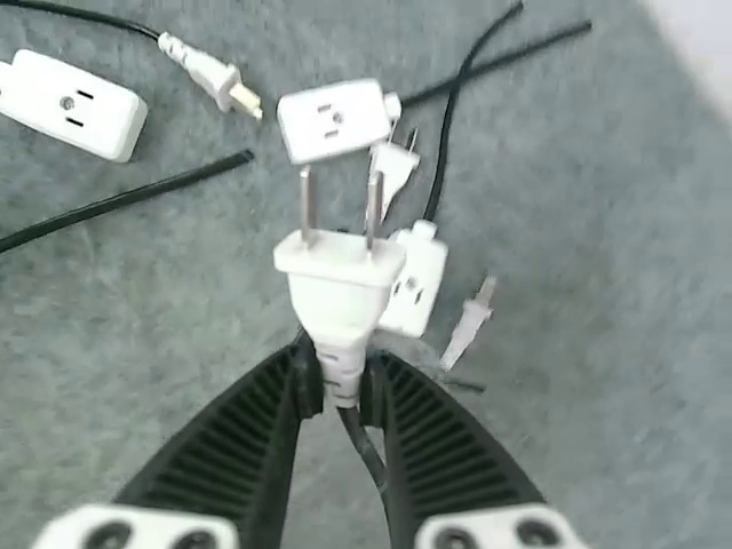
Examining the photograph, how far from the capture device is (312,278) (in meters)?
0.10

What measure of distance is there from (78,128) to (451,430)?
0.647 ft

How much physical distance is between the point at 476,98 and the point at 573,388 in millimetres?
174

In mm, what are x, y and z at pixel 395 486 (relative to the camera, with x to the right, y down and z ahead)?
(3, 36, 89)

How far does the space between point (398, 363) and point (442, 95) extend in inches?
7.35

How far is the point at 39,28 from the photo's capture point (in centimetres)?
22.1

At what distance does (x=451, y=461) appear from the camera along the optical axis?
92 mm

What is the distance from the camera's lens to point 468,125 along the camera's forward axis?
0.900ft

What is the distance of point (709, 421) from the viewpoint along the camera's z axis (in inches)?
13.02

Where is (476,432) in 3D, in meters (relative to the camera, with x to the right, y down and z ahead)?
(0.019, 0.030, 0.099)

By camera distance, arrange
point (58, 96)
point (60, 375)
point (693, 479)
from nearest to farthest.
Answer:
1. point (58, 96)
2. point (60, 375)
3. point (693, 479)

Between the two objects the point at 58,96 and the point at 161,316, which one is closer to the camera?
the point at 58,96

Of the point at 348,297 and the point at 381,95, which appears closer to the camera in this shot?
the point at 348,297

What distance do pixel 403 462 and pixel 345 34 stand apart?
22.2cm

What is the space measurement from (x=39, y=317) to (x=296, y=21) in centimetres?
18.1

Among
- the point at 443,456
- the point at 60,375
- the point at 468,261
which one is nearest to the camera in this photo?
the point at 443,456

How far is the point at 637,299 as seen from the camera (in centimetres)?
31.0

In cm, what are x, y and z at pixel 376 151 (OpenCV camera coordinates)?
(0.0, -6.0, 25.1)

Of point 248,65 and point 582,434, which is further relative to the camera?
point 582,434

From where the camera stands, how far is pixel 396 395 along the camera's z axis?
0.367ft

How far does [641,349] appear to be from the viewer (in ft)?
1.03

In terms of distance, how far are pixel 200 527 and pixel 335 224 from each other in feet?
0.65

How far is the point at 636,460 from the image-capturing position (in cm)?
31.9
